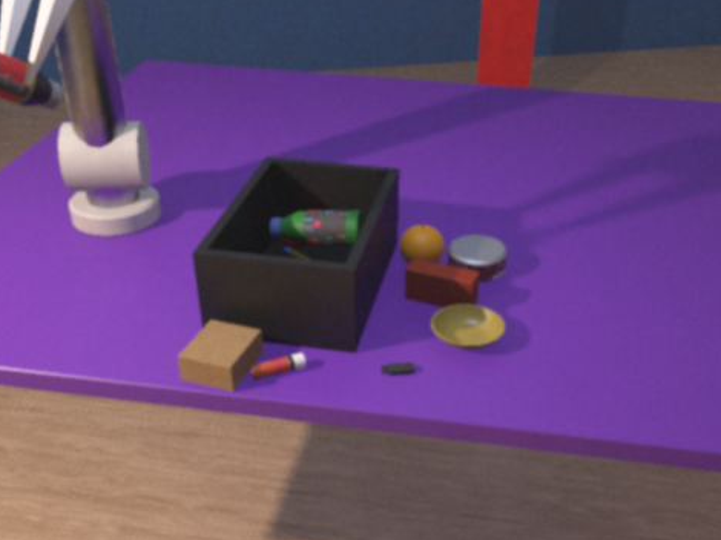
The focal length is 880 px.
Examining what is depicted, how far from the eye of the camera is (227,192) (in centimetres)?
150.3

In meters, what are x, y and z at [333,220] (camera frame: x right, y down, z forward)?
(-0.037, -0.068, 1.228)

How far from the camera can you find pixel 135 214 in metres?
1.364

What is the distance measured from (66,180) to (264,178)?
0.985 ft

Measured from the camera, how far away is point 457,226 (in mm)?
1395

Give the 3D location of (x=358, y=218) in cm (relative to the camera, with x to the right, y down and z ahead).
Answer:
(-0.3, -7.1, 123.0)

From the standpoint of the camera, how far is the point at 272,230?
1.254 meters

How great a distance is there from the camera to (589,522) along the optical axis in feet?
6.225

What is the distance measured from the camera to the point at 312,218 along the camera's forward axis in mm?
1236

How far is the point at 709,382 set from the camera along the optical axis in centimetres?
103.9

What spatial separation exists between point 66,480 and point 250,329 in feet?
3.858

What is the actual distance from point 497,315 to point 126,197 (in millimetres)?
612

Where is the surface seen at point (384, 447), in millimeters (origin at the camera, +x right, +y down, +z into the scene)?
(58, 434, 2124)

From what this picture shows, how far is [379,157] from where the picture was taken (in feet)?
5.354

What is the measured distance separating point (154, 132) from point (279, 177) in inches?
19.92

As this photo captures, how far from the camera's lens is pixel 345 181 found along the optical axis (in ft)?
4.284
